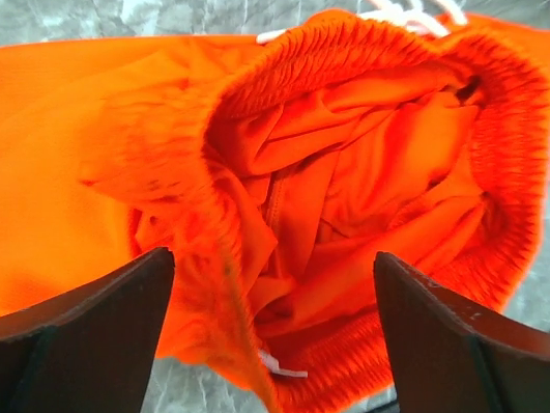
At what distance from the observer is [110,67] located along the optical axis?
230 mm

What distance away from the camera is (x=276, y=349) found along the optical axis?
242 millimetres

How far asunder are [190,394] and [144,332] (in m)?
0.146

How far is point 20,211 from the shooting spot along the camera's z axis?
0.681ft

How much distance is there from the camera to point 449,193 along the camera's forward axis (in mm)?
231

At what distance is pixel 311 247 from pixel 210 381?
105 millimetres

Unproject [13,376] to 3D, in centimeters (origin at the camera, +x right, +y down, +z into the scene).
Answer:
(-4.2, 2.7, 6.6)

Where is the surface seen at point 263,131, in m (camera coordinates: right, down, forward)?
(-0.005, -0.036, 0.195)

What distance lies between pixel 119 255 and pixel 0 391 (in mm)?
152

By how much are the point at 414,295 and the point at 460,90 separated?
0.629ft

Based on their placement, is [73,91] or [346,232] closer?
[73,91]

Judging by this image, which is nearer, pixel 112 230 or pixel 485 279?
pixel 112 230

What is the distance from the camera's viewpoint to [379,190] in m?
0.240

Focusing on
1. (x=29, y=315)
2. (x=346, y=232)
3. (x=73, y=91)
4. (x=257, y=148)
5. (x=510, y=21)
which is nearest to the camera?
(x=29, y=315)

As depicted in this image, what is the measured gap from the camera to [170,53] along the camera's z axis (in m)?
0.235

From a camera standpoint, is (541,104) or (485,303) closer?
(541,104)

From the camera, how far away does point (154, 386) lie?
24.2 centimetres

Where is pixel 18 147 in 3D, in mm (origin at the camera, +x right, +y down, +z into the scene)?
(-131, -30, 210)

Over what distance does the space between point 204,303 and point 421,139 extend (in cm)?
14.6

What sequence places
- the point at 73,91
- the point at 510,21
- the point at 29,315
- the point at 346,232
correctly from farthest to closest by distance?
the point at 510,21 > the point at 346,232 > the point at 73,91 > the point at 29,315

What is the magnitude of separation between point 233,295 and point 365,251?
0.105m

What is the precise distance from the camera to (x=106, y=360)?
0.098 meters

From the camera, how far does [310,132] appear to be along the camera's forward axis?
211 millimetres
